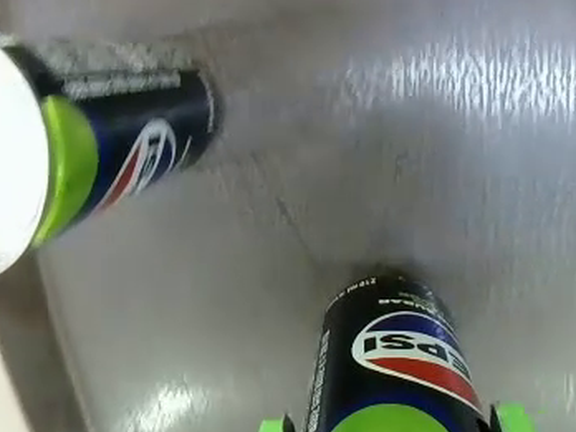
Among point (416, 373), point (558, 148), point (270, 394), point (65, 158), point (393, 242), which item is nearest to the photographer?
point (65, 158)

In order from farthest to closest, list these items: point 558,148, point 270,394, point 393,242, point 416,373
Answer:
point 270,394 → point 393,242 → point 558,148 → point 416,373

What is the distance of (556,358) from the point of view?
0.756 ft

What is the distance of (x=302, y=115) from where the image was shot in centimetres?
22.1

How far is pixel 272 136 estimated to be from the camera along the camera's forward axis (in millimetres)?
225

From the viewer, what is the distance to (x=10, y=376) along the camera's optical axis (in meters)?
0.253

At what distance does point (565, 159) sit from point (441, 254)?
6.1 cm

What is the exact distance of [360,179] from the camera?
224 millimetres

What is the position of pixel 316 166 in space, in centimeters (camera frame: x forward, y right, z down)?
(22.6, 1.1, -1.9)

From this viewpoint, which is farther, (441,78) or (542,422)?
(542,422)

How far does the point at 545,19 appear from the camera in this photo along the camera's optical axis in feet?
0.642

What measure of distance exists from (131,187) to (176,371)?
4.99 inches

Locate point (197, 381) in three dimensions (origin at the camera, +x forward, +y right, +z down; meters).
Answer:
(0.263, -0.042, 0.074)

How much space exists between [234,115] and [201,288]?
74 mm

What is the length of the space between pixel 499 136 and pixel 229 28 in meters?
0.107

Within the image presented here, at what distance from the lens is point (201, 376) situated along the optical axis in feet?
0.860

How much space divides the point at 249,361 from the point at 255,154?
0.090m

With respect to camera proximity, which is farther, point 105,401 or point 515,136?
point 105,401

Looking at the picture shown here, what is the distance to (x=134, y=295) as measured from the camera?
0.256 m

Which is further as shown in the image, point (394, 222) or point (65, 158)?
point (394, 222)

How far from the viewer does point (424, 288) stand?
0.219m

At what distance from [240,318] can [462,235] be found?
0.098m

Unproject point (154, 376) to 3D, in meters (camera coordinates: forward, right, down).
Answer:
(0.266, -0.063, 0.073)
